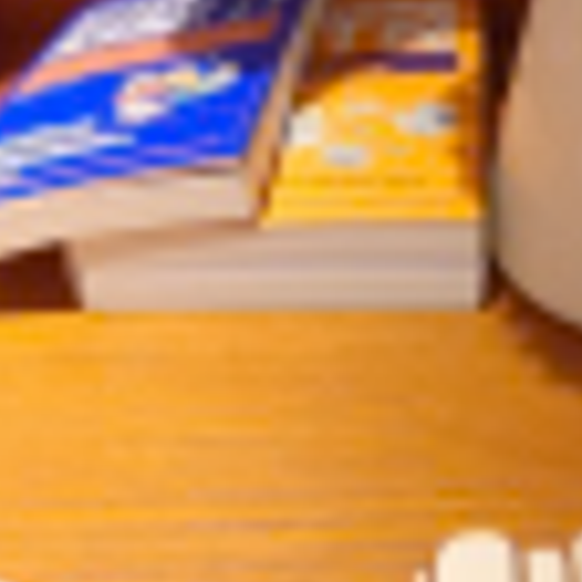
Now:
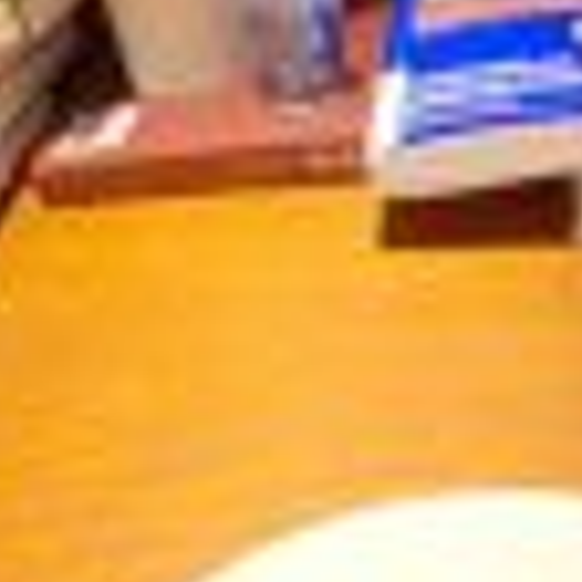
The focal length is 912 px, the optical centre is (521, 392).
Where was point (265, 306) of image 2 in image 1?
out of view
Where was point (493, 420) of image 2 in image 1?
out of view
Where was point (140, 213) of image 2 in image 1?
out of view
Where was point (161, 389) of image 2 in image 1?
out of view
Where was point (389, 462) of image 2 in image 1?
out of view
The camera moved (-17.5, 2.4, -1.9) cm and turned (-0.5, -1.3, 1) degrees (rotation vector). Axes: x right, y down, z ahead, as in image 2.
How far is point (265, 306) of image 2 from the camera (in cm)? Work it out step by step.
Same point in image 1: out of view, so can't triangulate
Depth by eye: about 31.5 cm
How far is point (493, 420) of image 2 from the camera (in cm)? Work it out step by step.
Same point in image 1: out of view, so can't triangulate
Depth by eye: about 27.8 cm
